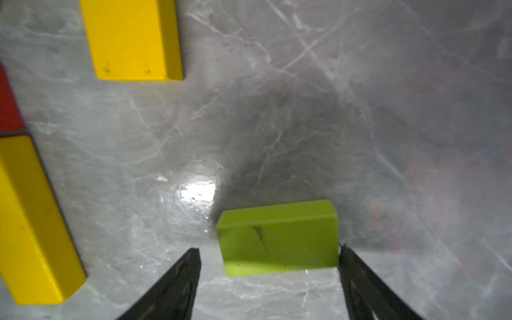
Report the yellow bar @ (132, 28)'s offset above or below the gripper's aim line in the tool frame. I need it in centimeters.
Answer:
9.8 cm up.
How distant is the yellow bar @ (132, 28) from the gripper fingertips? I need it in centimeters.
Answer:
Approx. 11.2 cm.
